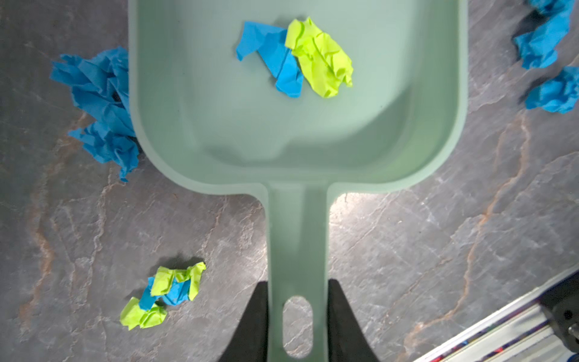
- When you look at this photo, can you tell me which of the two, the spot at (225,99) or the spot at (482,205), is positioned farther away from the camera that took it?
= spot at (482,205)
- What is the Euclidean distance between the spot at (225,99) and the spot at (133,177), in millimetres?
= 77
- Estimate the distance from the camera to the spot at (107,328). (in millimetres)
= 159
- If you measured from the camera, would the spot at (341,68) or the spot at (337,208) be closer?
= spot at (341,68)
- Say the depth of the spot at (193,282). (in millimetres)
= 137
